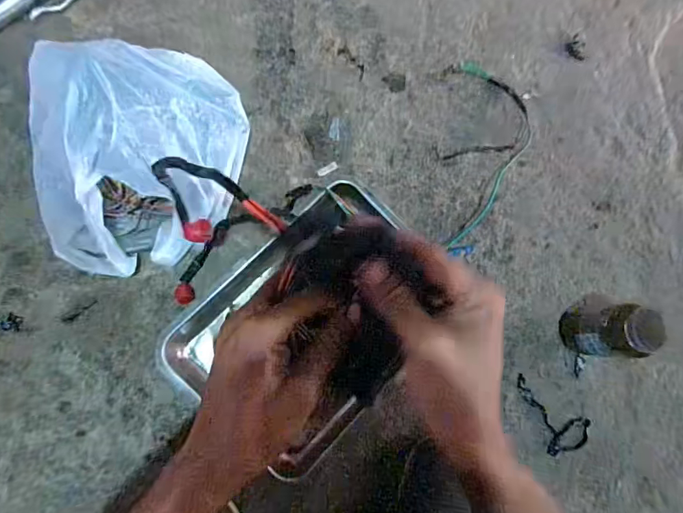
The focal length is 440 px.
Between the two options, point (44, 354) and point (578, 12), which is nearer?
point (44, 354)

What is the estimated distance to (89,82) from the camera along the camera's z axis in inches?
20.93

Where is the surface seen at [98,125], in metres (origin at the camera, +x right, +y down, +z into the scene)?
(-0.276, -0.150, 0.530)

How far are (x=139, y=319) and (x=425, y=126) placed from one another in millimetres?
494

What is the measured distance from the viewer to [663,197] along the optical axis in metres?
0.67

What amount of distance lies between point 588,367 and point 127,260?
661mm

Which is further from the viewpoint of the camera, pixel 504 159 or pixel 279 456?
pixel 504 159

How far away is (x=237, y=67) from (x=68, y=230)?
0.32 metres

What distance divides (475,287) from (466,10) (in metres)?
0.61

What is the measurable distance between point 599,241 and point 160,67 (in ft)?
2.21

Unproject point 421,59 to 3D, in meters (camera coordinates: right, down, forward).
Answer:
(0.126, -0.306, 0.679)

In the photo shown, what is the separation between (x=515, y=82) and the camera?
68.3 centimetres

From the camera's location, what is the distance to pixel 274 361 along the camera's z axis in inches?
10.69

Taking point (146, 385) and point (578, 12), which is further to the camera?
point (578, 12)

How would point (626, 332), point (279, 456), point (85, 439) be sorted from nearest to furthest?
1. point (279, 456)
2. point (626, 332)
3. point (85, 439)

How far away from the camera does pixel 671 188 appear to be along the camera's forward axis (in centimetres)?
68.1

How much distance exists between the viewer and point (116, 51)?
0.57 metres

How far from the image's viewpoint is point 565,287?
647 mm

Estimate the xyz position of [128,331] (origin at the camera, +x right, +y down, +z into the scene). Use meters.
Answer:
(-0.283, 0.101, 0.619)

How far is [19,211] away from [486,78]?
2.280 feet

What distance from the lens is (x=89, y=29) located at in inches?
25.73

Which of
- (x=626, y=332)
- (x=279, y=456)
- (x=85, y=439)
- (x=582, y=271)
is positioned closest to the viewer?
(x=279, y=456)

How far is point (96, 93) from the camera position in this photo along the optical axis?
0.53m
